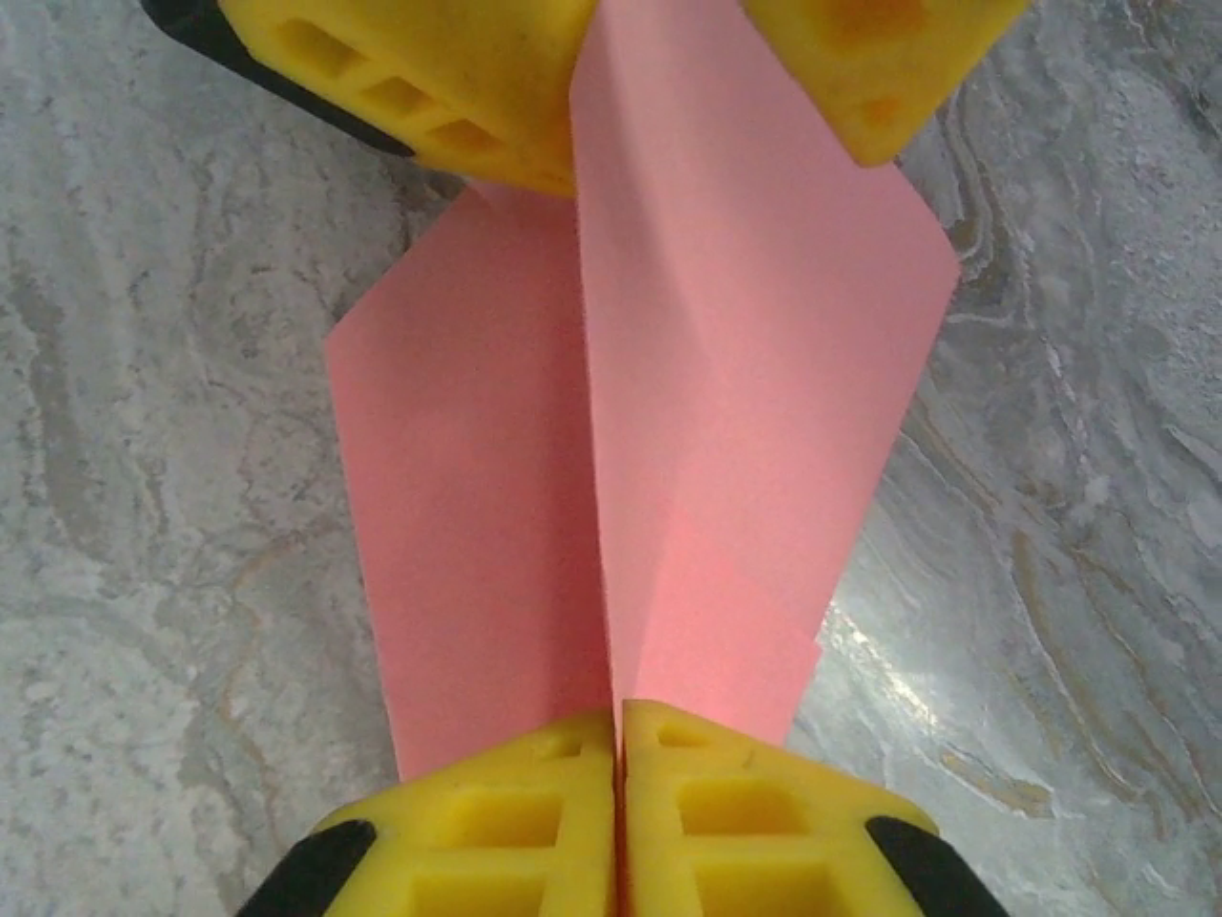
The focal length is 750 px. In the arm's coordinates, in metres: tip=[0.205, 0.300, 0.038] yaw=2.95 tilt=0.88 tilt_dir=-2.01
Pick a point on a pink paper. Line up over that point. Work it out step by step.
Pink paper: pixel (770, 281)
Where the gripper would land: (580, 749)
Gap right in the picture ≈ 0.036 m
Gap up in the picture ≈ 0.085 m
Picture right, in the arm's axes = (cos(yaw), sin(yaw)) = (cos(2.95), sin(2.95)) = (-0.982, 0.190)
Picture up, in the arm's axes = (-sin(yaw), cos(yaw)) = (-0.190, -0.982)
Move = gap right × picture right + gap up × picture up = 0.036 × (-0.982, 0.190) + 0.085 × (-0.190, -0.982) = (-0.052, -0.077) m
Goal = tip + move = (0.205, 0.300) + (-0.052, -0.077) = (0.153, 0.223) m
Length of the move = √((-0.052)² + (-0.077)²) = 0.093 m
Lined up before moving (within 0.02 m)? 0.093 ≥ 0.02, so no
